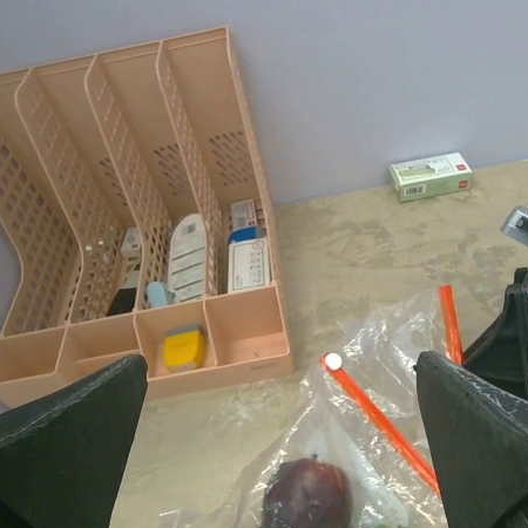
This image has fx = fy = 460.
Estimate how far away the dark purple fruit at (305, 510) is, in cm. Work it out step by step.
Physical span ≈ 7.3 cm
Edge pixels: (263, 510), (351, 510)
Span in the image = 351 - 263 = 88 px
Distance from the camera = focal length · physical span / span in the image = 460 · 7.3 / 88 = 38.2 cm
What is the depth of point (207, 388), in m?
0.53
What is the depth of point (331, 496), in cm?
36.6
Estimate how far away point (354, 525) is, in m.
0.38
